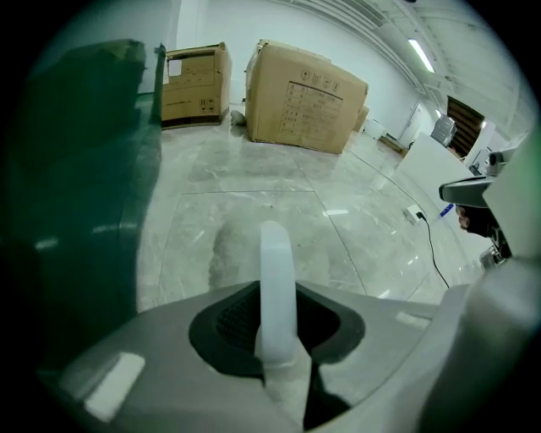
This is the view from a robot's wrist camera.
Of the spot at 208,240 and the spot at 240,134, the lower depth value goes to the spot at 208,240.
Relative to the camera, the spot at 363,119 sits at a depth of 203.1 centimetres.
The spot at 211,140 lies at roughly 52.9 centimetres from the camera.
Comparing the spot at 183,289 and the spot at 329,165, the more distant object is the spot at 329,165.
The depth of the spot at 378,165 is 81.8 centimetres.
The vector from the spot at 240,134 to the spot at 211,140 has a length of 18.2 centimetres.
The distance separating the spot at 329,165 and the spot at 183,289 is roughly 67.8 centimetres.
